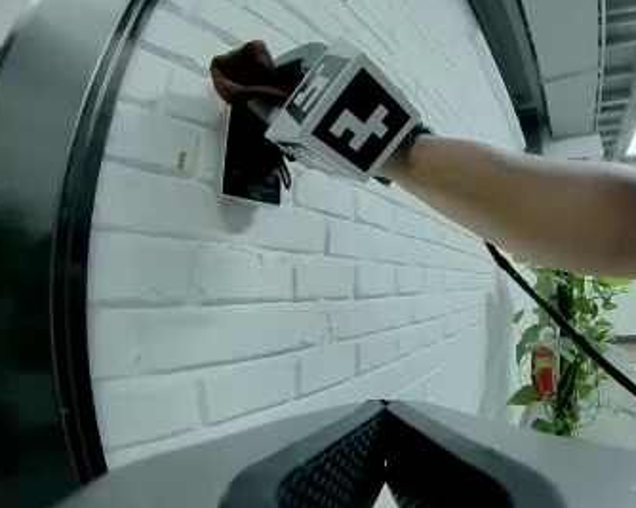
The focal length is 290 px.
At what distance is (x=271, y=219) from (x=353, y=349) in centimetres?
24.2

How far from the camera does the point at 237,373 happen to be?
31.2 cm

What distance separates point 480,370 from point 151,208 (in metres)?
1.15

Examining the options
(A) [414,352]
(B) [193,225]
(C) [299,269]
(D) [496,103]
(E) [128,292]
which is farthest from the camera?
(D) [496,103]

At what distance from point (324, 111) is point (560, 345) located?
1.20 metres

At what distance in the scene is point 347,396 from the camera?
427mm

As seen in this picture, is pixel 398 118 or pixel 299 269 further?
pixel 299 269

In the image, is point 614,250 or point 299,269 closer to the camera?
point 614,250

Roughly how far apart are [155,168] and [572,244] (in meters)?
0.37

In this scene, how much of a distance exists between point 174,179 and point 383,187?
381 millimetres

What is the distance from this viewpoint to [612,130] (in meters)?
2.63

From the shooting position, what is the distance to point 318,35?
1.441 feet

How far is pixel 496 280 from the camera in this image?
3.831 feet

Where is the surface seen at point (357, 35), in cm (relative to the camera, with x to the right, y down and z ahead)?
(6.1, -45.7, 51.9)

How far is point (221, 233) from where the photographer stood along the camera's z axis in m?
0.32

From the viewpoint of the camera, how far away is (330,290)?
423 mm

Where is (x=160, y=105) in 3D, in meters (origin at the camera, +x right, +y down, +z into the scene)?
(-0.166, -0.150, 0.274)

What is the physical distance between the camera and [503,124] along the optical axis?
186.3 cm

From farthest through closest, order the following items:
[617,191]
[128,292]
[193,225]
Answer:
1. [193,225]
2. [128,292]
3. [617,191]

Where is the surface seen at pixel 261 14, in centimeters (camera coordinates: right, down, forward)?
(-9.7, -34.4, 35.7)

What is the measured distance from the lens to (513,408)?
4.444 ft

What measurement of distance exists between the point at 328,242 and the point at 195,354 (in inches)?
9.25

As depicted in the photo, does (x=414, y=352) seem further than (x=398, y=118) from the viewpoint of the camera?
Yes
